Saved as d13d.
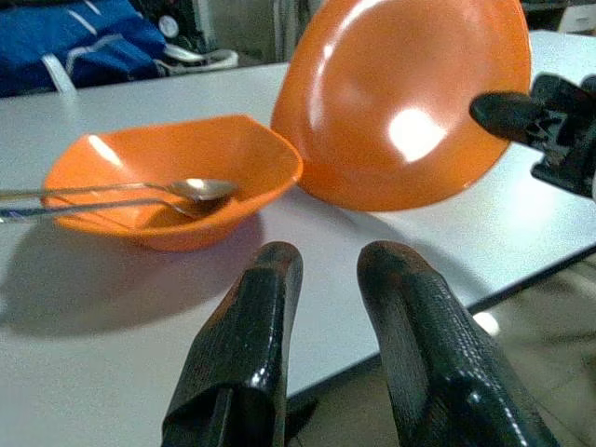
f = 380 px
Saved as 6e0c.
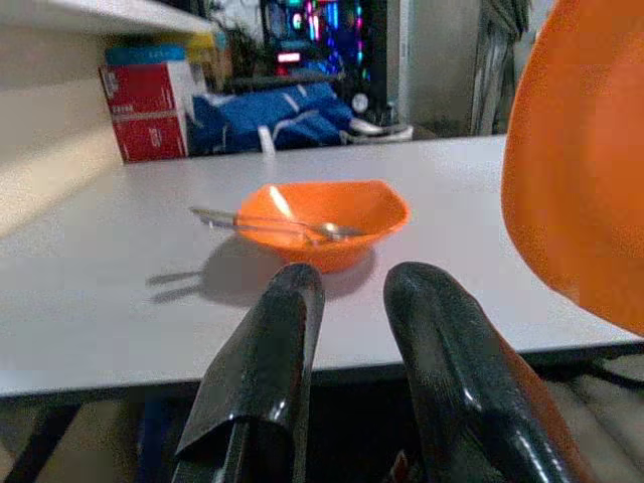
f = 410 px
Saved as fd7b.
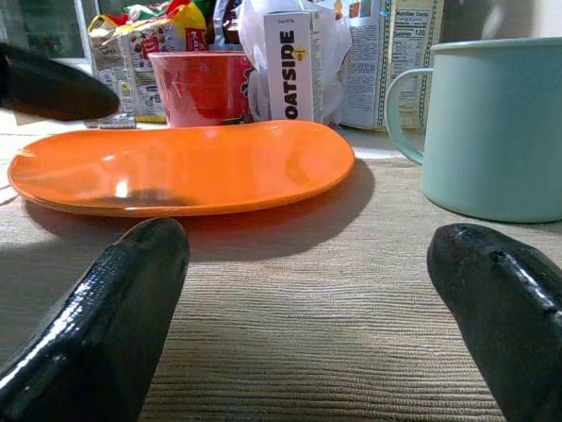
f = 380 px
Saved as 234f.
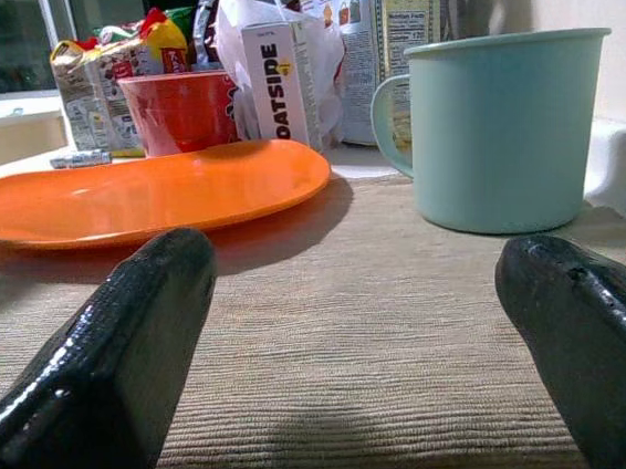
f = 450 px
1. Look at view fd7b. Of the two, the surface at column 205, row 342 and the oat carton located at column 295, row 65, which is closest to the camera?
The surface at column 205, row 342.
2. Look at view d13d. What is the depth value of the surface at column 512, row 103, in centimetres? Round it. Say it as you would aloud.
Twenty-four centimetres.
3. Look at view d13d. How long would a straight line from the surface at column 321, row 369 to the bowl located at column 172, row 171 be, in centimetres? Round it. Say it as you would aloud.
Twenty-three centimetres.
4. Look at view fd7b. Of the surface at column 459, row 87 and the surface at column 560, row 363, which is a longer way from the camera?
The surface at column 459, row 87.
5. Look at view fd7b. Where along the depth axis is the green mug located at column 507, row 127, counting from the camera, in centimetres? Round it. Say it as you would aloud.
Seventeen centimetres.
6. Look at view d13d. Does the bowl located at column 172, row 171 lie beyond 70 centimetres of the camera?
No.
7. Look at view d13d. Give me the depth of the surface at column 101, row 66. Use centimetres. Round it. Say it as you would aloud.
Seventy-three centimetres.
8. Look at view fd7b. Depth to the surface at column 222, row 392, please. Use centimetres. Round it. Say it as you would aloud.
Nine centimetres.
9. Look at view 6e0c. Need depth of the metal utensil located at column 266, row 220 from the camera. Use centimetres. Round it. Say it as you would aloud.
Forty-eight centimetres.
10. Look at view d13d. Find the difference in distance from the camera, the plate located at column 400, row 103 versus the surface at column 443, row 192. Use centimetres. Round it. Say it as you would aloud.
Five centimetres.
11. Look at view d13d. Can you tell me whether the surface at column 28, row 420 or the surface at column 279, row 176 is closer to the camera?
The surface at column 28, row 420.
